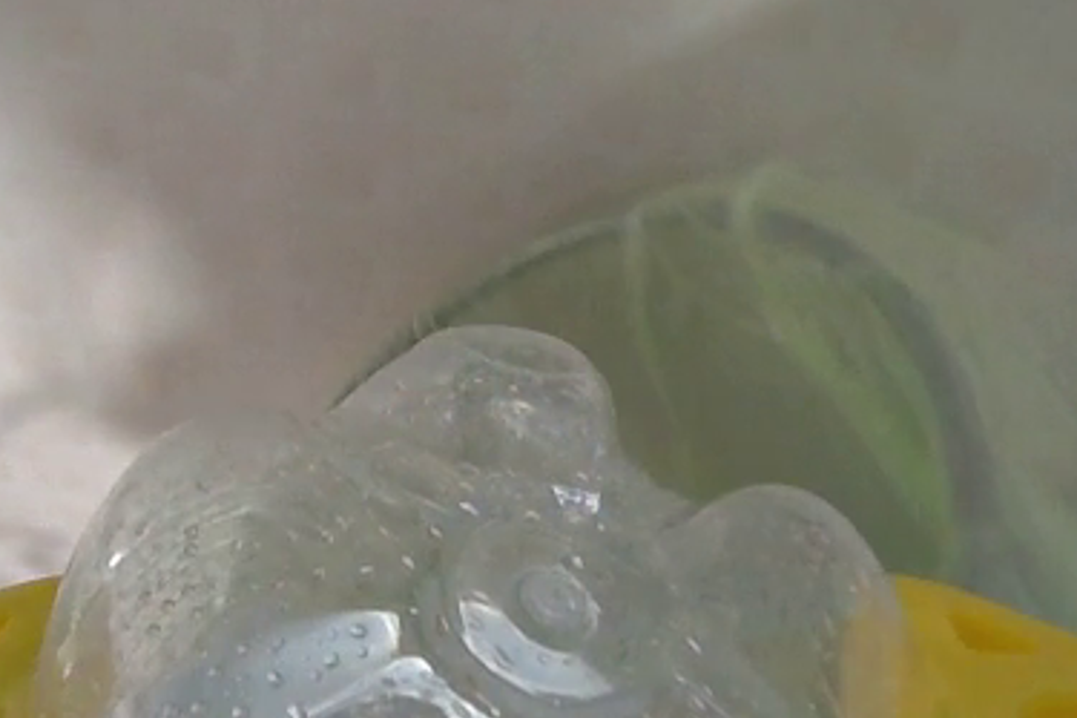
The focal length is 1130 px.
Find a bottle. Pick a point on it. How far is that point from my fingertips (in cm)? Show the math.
Where the fingertips would meet: at (466, 646), depth ≈ 9.3 cm
Bottle: at (392, 644), depth ≈ 6.4 cm
Ahead = object depth − fingertip depth = 6.4 − 9.3 = -2.9 cm
Right of the fingertips ≈ -0.4 cm
Down from the fingertips ≈ -1.1 cm
Total distance = √(ahead² + right² + down²) = √((-2.9)² + (-0.4)² + (-1.1)²) = 3.1 cm
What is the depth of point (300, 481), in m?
0.07
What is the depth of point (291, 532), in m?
0.07
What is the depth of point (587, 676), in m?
0.07
